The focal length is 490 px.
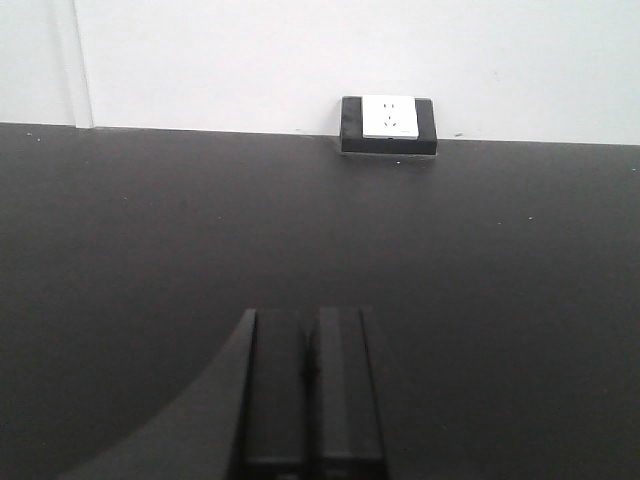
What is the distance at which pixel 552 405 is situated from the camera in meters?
0.33

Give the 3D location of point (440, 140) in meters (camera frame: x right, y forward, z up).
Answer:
(0.222, 0.835, 0.130)

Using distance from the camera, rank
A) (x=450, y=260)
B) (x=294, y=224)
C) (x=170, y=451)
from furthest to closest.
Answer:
(x=294, y=224)
(x=450, y=260)
(x=170, y=451)

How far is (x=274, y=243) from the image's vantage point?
0.51 m

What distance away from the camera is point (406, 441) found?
0.243ft

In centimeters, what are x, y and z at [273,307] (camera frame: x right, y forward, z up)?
(-3.0, 41.0, -7.5)

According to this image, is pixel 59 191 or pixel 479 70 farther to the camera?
pixel 479 70

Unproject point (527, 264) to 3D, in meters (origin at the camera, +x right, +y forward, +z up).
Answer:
(0.213, 0.484, -0.046)

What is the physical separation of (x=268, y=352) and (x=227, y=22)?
0.75 m

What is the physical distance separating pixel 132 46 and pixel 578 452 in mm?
774

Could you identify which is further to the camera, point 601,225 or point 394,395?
point 601,225

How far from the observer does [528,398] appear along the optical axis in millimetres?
331

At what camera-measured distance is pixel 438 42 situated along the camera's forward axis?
772 millimetres

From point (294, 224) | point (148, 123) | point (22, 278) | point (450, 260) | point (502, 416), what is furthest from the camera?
point (148, 123)

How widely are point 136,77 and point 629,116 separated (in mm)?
812

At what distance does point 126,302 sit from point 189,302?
0.05 m

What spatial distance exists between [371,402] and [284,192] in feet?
1.79

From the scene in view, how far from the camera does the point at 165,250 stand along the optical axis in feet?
1.60

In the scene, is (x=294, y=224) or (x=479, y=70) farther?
(x=479, y=70)

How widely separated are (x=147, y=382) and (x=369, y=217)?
0.31 metres

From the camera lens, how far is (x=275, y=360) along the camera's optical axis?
3.69 inches

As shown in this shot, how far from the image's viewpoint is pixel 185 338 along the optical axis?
373 mm

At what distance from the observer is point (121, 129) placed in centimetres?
83.0
